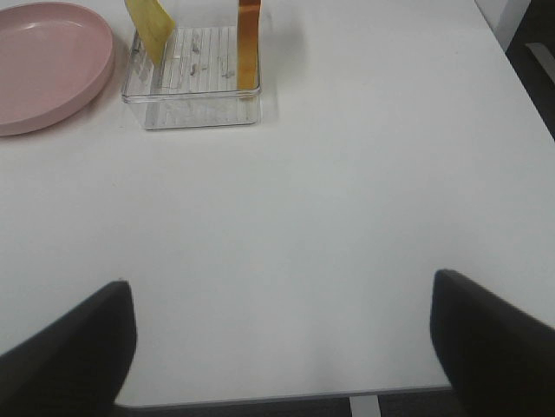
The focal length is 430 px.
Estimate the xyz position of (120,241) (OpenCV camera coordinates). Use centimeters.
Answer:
(-13.4, 4.1, 37.0)

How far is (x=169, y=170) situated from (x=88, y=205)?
78 millimetres

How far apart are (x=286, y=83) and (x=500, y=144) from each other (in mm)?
225

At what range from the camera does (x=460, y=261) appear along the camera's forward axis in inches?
13.84

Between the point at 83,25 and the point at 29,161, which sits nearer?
the point at 29,161

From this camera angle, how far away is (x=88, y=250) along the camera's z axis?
36.6 centimetres

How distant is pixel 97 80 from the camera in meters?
0.453

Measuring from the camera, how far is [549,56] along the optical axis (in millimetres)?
1507

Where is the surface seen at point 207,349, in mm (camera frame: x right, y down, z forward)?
(-51, 114, 317)

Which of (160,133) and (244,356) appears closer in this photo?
(244,356)

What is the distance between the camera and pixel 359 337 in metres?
0.319

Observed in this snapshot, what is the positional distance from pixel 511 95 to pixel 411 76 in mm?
103

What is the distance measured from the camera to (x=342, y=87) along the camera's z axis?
47.2cm

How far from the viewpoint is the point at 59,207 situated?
0.392m

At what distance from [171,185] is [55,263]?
11.5 centimetres

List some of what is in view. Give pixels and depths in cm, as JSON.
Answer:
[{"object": "yellow cheese slice", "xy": [152, 26], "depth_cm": 49.3}, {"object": "round pink plate", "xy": [48, 65], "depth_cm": 49.5}]

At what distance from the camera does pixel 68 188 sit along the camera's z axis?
1.327ft

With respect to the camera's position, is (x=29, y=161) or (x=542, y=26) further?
(x=542, y=26)
